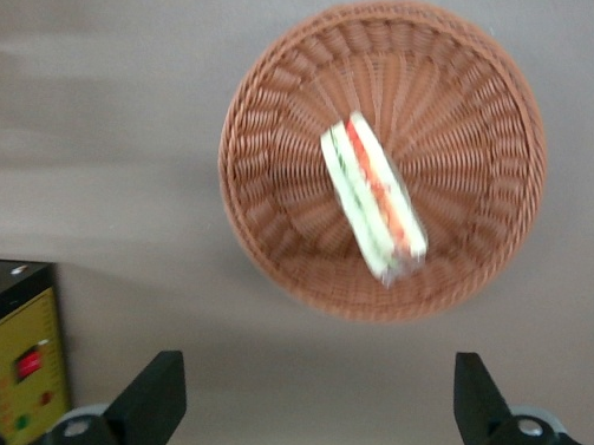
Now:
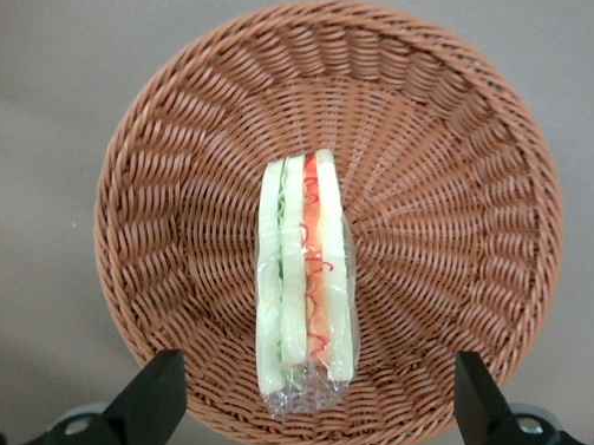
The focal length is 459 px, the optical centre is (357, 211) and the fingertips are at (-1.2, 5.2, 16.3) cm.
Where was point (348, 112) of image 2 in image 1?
[360, 80]
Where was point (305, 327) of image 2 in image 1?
[386, 228]
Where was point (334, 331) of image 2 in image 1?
[405, 226]
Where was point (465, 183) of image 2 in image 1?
[461, 97]
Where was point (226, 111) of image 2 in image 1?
[278, 111]
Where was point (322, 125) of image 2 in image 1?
[346, 94]
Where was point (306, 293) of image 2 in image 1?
[379, 208]
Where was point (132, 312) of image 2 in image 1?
[275, 262]
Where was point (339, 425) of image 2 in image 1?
[431, 286]
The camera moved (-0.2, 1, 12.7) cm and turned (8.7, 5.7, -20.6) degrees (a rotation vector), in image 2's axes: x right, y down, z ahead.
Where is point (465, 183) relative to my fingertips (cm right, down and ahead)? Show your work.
In image 1: (461, 97)
Lens distortion: small
Without the rotation = (461, 97) rotated by (-8.7, -5.7, 20.6) degrees = (433, 203)
Disparity in x = 433 - 465 = -32 px
Pixels from centre = 433 - 357 = 76 px
Depth = (focal length * move right - pixels from centre * move ahead) / disparity = (459 * (-0.2) - 76 * 12.7) / (-32) = (-91.8 - 965.2) / (-32) = -1057 / (-32) = 33.0 cm
Right of the camera = (x - centre x) * depth / focal length = (465 - 357) * 33.0 / 459 = 7.8 cm
Down from the camera = (y - centre y) * depth / focal length = (183 - 211) * 33.0 / 459 = -2.0 cm
From the fingertips = (right, down, depth) - fingertips = (7.8, -2.0, 33.0) - (-1.2, 5.2, 16.3) = (9.0, -7.2, 16.7) cm
If I closed now, would that point be between the fingertips? no
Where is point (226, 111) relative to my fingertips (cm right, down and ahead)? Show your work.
In image 1: (278, 111)
Lens distortion: small
Without the rotation = (278, 111) rotated by (-8.7, -5.7, 20.6) degrees = (262, 150)
Disparity in y = 150 - 111 = 39 px
Pixels from centre = 150 - 211 = -61 px
Depth = (focal length * move down - pixels from centre * move ahead) / disparity = (459 * 1 - (-61) * 12.7) / 39 = (459 - (-774.7)) / 39 = 1233.7 / 39 = 31.6 cm
Right of the camera = (x - centre x) * depth / focal length = (226 - 357) * 31.6 / 459 = -9.0 cm
Down from the camera = (y - centre y) * depth / focal length = (111 - 211) * 31.6 / 459 = -6.9 cm
From the fingertips = (right, down, depth) - fingertips = (-9.0, -6.9, 31.6) - (-1.2, 5.2, 16.3) = (-7.8, -12.1, 15.3) cm
If I closed now, would that point be between the fingertips? no
